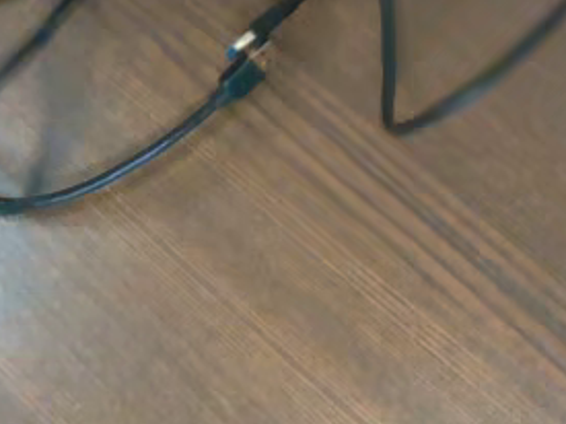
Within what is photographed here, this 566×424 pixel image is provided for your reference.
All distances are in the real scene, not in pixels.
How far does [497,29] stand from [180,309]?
0.638ft

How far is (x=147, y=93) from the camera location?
0.332 meters

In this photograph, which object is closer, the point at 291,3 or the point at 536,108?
the point at 536,108

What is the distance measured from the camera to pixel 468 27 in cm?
30.8

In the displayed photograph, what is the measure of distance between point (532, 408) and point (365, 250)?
9.8 cm

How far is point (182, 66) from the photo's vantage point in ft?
1.084

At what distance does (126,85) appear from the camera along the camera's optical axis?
0.334 meters

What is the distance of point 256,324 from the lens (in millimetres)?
308

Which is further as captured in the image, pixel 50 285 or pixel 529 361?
pixel 50 285

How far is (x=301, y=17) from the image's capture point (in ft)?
1.058

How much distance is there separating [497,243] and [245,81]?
0.452 ft

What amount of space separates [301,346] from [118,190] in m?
0.117

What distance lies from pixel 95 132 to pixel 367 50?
0.456 feet

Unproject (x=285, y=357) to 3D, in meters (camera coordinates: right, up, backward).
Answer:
(0.001, -0.066, -0.304)

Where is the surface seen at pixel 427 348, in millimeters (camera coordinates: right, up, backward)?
(63, -60, -293)

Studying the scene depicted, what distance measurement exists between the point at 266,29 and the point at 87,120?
0.328 feet

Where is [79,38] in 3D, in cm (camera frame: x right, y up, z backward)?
(-10.4, 8.9, -34.2)

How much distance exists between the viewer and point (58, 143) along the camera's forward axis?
1.107ft

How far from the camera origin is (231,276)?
1.027ft

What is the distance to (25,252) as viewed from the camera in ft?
1.094

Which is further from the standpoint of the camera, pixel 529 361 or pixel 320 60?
pixel 320 60
